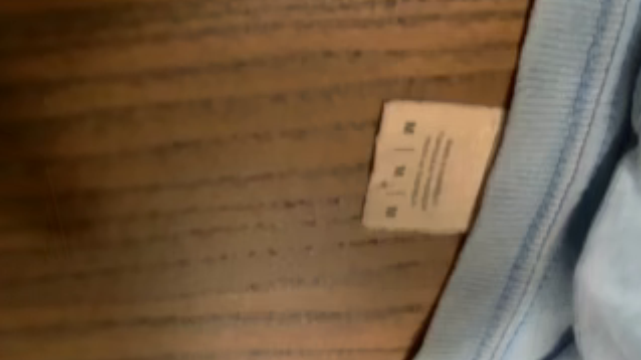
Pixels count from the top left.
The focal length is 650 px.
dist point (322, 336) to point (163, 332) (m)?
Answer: 0.032
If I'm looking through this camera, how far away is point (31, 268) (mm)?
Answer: 123
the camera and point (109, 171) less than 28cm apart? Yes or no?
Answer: Yes
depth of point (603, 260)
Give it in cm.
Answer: 12.8
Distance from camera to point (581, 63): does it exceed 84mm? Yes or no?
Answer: Yes
